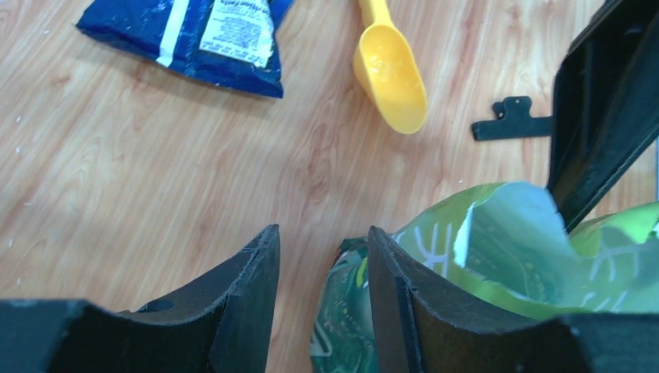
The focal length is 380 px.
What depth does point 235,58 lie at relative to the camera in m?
0.322

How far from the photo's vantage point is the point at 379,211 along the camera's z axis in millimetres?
357

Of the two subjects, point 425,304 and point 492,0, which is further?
point 492,0

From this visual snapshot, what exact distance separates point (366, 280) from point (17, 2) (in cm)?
41.9

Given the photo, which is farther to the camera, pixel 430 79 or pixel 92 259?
pixel 430 79

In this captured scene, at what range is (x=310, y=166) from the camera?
359 millimetres

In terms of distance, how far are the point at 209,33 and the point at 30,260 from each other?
23.4 cm

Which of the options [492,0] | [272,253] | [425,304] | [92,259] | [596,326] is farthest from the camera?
[492,0]

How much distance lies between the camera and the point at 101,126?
0.334m

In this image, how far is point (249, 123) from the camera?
0.361m

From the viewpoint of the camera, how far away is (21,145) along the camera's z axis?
0.316 metres

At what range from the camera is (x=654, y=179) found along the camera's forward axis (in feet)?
1.416

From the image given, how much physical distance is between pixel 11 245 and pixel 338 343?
26.9 cm

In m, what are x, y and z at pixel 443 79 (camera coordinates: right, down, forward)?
(0.127, -0.119, 0.420)

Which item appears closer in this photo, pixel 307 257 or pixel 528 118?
pixel 307 257

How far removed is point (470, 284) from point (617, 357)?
0.092m

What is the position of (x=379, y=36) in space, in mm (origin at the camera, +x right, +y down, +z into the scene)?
(49, -149, 375)

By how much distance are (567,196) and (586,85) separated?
0.043m

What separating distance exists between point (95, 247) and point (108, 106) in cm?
12.9

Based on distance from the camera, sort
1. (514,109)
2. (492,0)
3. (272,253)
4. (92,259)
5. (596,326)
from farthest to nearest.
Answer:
(492,0)
(514,109)
(92,259)
(272,253)
(596,326)

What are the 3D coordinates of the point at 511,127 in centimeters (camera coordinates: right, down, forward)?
(19.6, -6.4, 40.6)

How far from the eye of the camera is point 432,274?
98 mm

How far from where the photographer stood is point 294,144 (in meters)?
0.363
